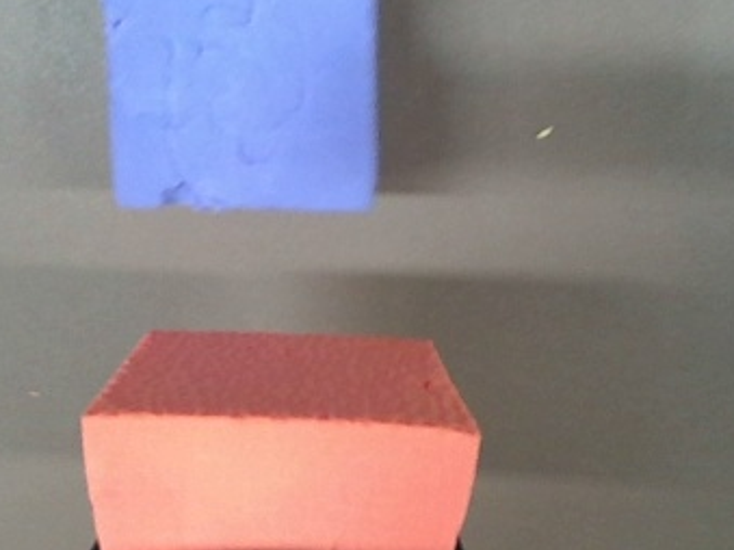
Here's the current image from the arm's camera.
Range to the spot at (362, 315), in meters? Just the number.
0.261
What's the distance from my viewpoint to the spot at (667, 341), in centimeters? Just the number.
26.0
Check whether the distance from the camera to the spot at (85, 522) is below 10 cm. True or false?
false
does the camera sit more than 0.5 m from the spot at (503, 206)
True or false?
false
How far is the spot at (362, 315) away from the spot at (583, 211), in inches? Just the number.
2.9
